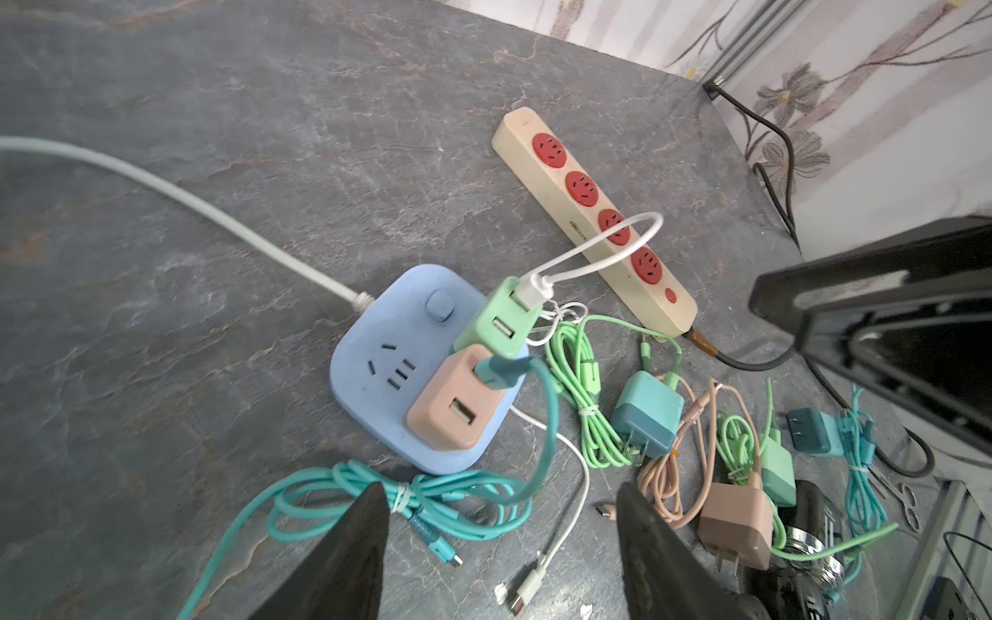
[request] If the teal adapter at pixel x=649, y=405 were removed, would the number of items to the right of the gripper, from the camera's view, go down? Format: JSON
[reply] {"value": "yes"}
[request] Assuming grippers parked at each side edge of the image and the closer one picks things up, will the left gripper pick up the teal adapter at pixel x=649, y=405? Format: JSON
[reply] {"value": "no"}
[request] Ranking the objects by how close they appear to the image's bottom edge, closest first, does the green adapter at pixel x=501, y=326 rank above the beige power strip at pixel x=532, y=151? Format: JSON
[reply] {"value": "yes"}
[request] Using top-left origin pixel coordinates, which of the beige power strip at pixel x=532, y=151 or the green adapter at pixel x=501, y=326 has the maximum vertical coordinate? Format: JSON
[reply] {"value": "the green adapter"}
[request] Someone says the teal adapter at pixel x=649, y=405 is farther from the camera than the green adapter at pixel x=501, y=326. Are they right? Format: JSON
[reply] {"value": "yes"}
